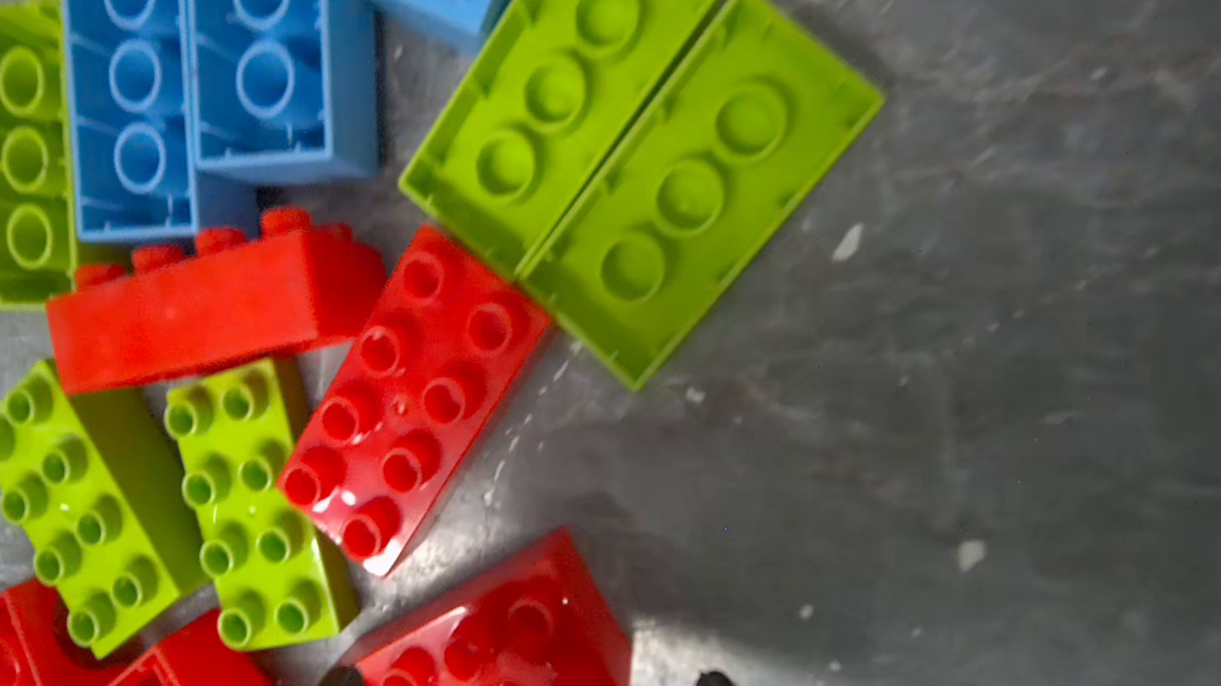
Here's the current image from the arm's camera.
the red lego located at [452, 335] longest dimension (cm)	6.2
the red lego located at [452, 335]_width (cm)	3.1
the blue brick located at [280, 16] z-depth (cm)	11.3
